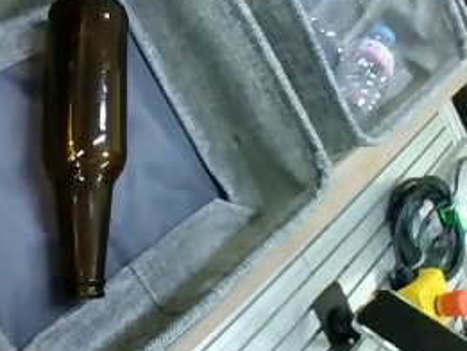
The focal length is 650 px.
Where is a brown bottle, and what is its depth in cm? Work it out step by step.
Pixel: (84, 65)
Endpoints: (44, 144), (124, 146)
Span in pixels = √((124 − 44)² + (146 − 144)²) = 80 px
True span ≈ 5.1 cm
Depth = focal length × true span / span in pixels = 650 × 5.1 / 80 = 41.4 cm
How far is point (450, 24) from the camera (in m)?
0.669
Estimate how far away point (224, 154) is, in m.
0.500
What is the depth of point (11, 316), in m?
0.380
